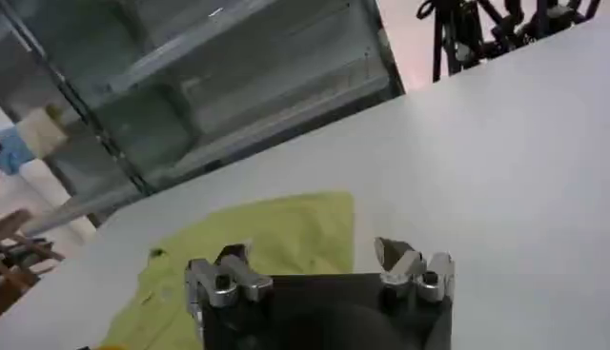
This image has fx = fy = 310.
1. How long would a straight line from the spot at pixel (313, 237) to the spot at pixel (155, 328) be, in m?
0.173
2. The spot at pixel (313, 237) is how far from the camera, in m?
0.305
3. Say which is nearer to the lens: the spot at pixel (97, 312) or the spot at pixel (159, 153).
spot at pixel (97, 312)
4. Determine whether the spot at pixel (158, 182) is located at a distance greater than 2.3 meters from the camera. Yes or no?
no
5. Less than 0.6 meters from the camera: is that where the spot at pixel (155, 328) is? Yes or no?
yes
